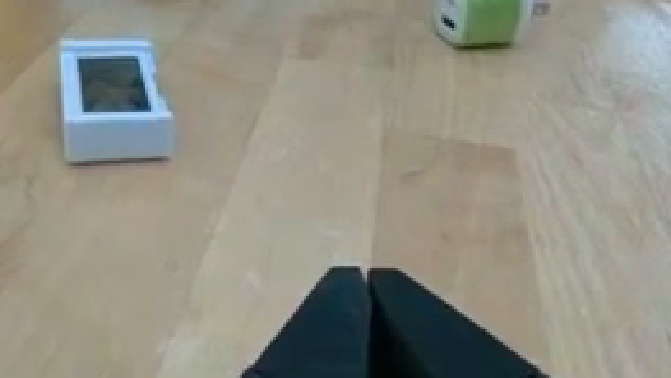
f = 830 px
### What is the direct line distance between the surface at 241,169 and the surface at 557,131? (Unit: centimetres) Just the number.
12.7

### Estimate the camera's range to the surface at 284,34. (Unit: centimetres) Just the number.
36.9

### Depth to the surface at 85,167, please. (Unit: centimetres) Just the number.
26.1

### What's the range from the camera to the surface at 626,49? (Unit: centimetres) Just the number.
40.2

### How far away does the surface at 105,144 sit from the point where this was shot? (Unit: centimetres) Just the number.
26.0

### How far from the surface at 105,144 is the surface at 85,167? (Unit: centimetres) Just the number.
1.0

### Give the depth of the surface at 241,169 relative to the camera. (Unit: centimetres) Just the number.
27.2

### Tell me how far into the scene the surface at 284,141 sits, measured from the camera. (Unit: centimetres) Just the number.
29.0

